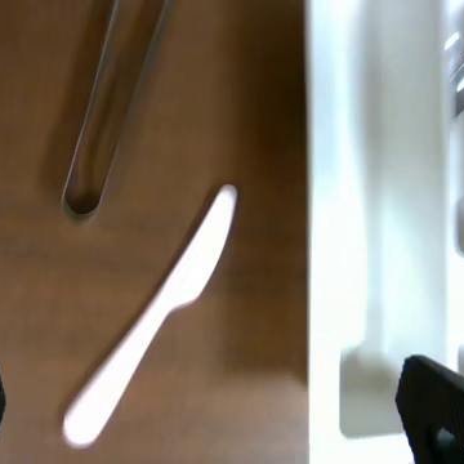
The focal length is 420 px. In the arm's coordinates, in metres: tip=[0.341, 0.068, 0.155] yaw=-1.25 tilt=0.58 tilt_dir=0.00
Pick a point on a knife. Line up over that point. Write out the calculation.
Knife: at (157, 316)
Going straight down, the gripper lands at: (147, 310)
Offset right in the image ≈ 0.006 m
Offset up in the image ≈ -0.004 m
Image right, in the arm's axes = (cos(yaw), sin(yaw)) = (cos(-1.25), sin(-1.25)) = (0.315, -0.949)
Image up, in the arm's axes = (-sin(yaw), cos(yaw)) = (0.949, 0.315)
Move = offset right × image right + offset up × image up = 0.006 × (0.315, -0.949) + (-0.004) × (0.949, 0.315) = (-0.002, -0.007) m
Goal = tip + move = (0.341, 0.068) + (-0.002, -0.007) = (0.339, 0.061) m
Distance to move = √((-0.002)² + (-0.007)²) = 0.007 m
Lined up to begin with (within 0.02 m)? 0.007 < 0.02, so yes
